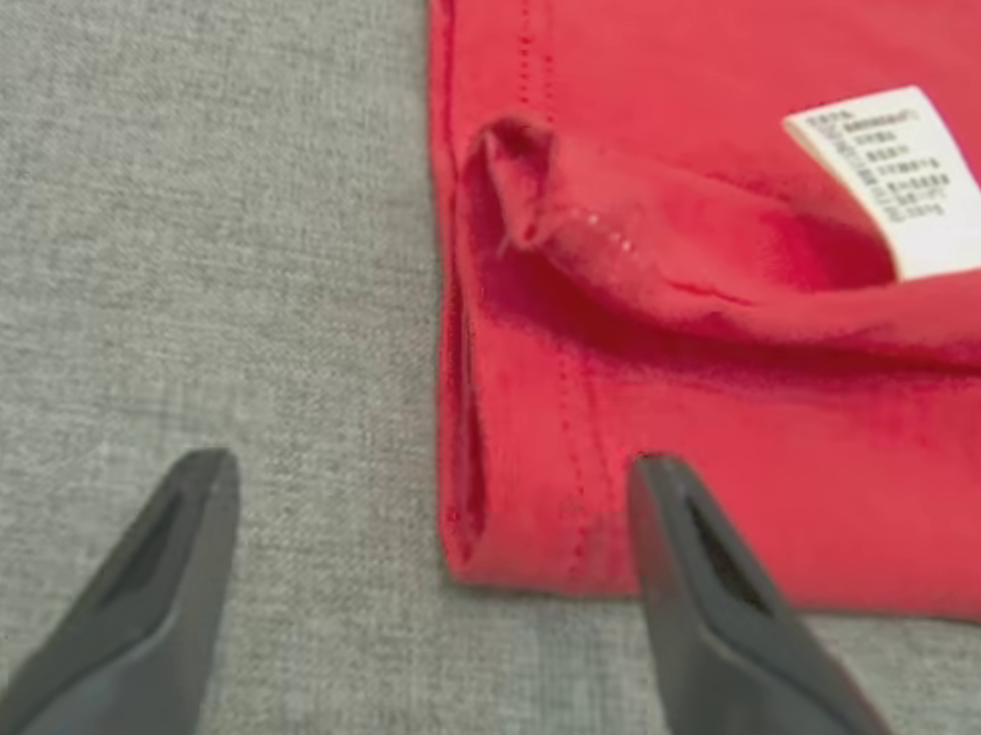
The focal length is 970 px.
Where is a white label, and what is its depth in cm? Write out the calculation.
Position in the image: (876, 136)
Edge pixels: (846, 100), (975, 268)
Span in pixels = √((975 - 846)² + (268 - 100)²) = 212 px
Physical span ≈ 3.3 cm
Depth = focal length × physical span / span in pixels = 970 × 3.3 / 212 = 15.1 cm
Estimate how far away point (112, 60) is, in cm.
14.8
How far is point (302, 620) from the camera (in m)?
0.12
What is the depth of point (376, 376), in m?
0.13
